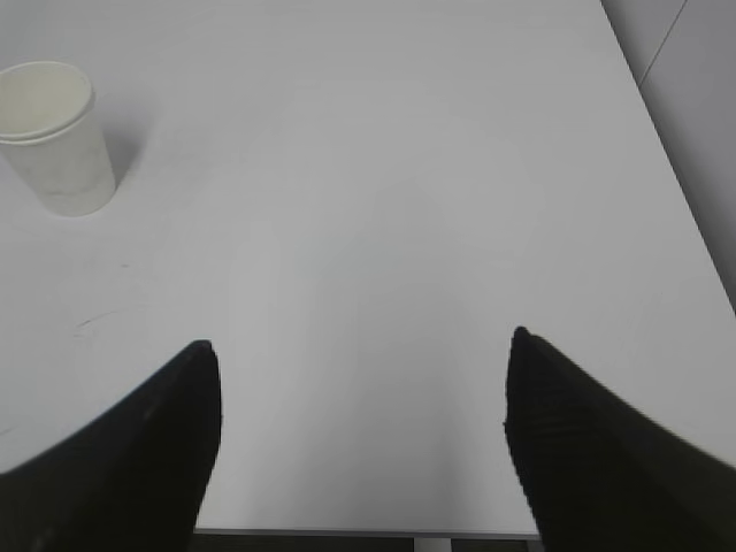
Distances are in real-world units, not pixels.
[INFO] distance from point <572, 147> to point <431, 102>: 13.4 cm.
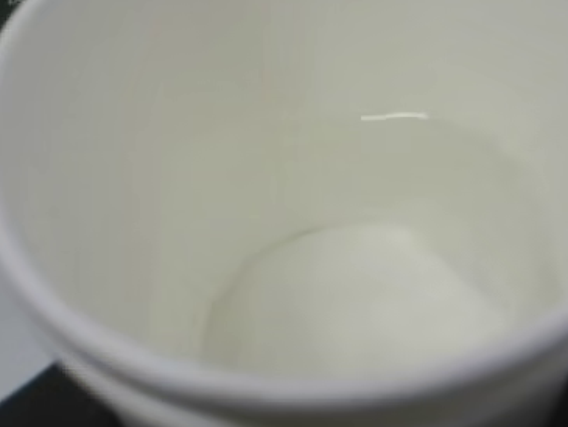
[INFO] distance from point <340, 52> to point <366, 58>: 0.4 cm.
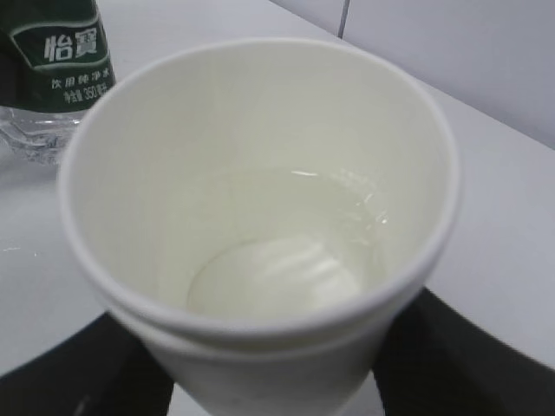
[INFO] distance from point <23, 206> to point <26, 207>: 0.2 cm.
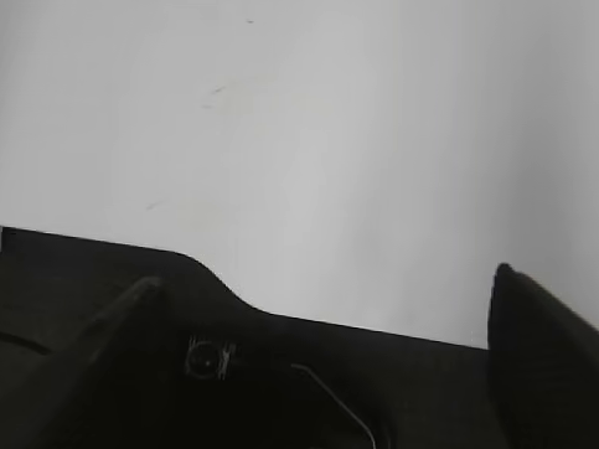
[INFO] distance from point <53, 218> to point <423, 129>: 21.4 cm.
